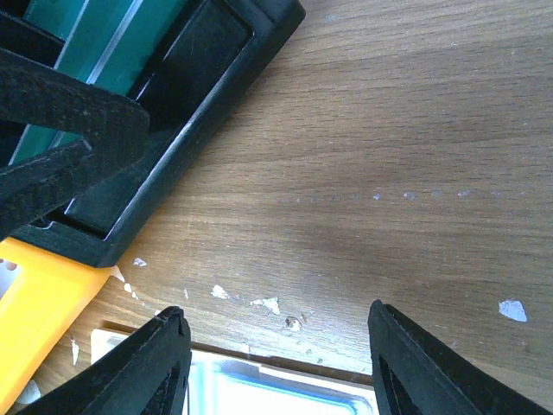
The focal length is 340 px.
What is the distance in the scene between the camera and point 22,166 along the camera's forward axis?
0.238 ft

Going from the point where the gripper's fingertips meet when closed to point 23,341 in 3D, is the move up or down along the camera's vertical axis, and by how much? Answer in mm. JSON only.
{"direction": "down", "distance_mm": 26}

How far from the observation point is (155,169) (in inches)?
4.93

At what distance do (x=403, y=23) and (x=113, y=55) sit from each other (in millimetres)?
93

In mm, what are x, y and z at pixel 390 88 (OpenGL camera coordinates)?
(38, 41, -114)

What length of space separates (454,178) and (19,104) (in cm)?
11.2

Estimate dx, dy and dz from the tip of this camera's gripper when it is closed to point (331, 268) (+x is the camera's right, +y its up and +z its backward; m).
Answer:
(0.019, 0.011, -0.027)

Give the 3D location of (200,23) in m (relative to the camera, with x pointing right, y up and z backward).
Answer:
(-0.025, 0.059, -0.106)

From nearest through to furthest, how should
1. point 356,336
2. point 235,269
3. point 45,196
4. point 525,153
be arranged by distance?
point 45,196
point 525,153
point 356,336
point 235,269

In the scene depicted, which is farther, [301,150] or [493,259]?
[301,150]

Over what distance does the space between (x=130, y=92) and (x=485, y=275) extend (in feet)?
0.414

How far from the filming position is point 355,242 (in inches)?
4.68

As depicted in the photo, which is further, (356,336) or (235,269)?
(235,269)

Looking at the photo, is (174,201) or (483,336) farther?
(174,201)

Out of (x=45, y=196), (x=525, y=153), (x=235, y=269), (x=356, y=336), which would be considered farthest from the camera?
(x=235, y=269)

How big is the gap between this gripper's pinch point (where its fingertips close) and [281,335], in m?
0.040

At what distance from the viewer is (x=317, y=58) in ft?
0.411

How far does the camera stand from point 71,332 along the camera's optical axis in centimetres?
19.2

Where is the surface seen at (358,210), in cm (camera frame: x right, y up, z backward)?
(2.8, -0.1, -11.8)

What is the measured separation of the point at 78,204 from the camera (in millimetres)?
125

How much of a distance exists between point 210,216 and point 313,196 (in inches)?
1.90

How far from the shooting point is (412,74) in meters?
0.110

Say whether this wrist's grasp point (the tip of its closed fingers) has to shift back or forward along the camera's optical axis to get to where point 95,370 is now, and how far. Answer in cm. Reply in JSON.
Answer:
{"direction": "back", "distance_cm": 3.5}

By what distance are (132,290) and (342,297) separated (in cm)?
10.8

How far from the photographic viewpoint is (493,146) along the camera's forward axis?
0.100m

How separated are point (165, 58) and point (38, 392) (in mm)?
219

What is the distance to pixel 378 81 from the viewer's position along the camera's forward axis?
11.5 cm
